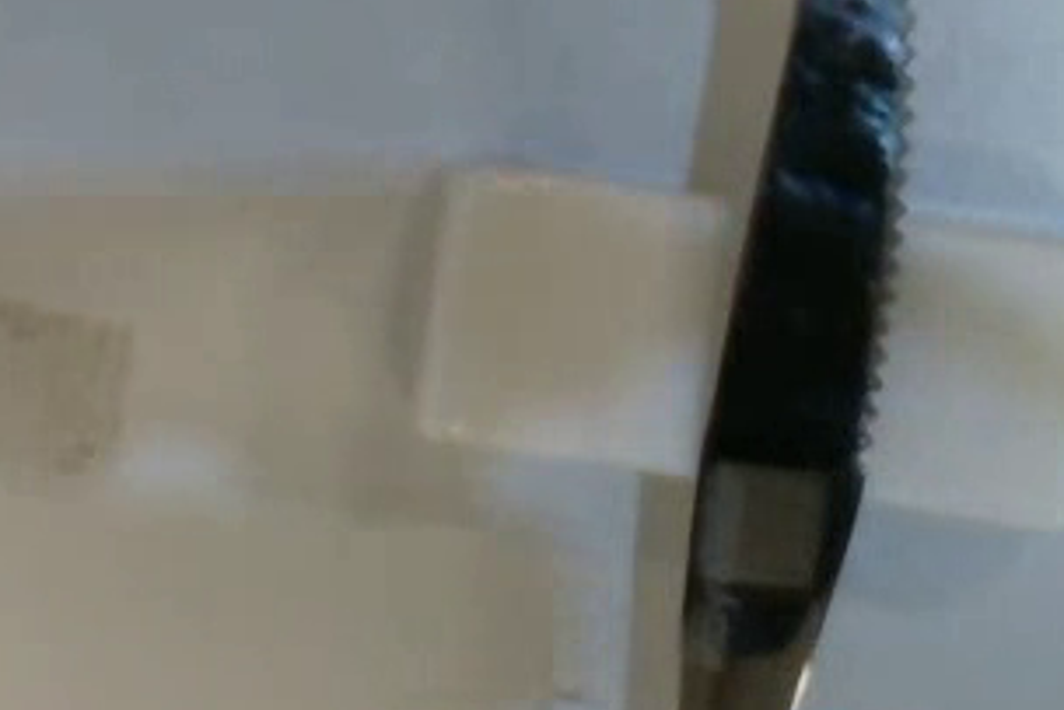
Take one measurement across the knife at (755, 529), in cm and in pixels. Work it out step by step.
Actual size ≈ 1.7 cm
Edge pixels: (695, 518), (847, 546)
Size in the image = √((847 - 695)² + (546 - 518)²) = 155 px
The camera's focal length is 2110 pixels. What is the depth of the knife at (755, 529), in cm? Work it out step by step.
Distance from the camera = focal length · actual size / size in the image = 2110 · 1.7 / 155 = 23.1 cm
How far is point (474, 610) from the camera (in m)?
0.26
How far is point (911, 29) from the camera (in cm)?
23.9
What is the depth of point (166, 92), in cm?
25.4
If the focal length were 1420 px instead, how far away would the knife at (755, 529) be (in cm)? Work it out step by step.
Distance from the camera = focal length · actual size / size in the image = 1420 · 1.7 / 155 = 15.6 cm
